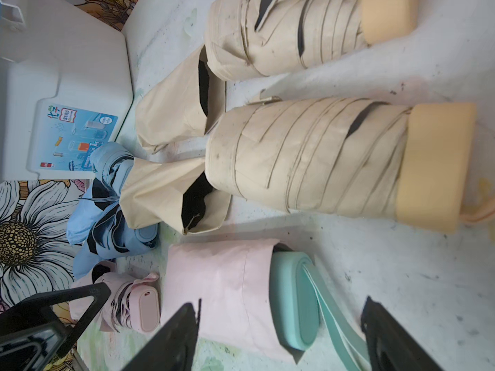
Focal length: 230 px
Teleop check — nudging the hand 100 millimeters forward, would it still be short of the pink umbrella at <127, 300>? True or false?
true
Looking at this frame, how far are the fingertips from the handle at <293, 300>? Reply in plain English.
The distance from the fingertips to the handle at <293, 300> is 52 millimeters.
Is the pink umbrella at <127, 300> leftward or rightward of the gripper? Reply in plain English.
Relative to the gripper, the pink umbrella at <127, 300> is on the left.
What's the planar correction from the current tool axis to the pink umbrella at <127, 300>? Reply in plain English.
The in-plane displacement from the gripper axis to the pink umbrella at <127, 300> amounts to 201 millimeters left and 178 millimeters down.
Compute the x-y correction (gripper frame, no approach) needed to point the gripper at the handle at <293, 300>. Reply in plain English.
To line the gripper up with the handle at <293, 300> in its own frame, it should move 6 millimeters right and 38 millimeters down.
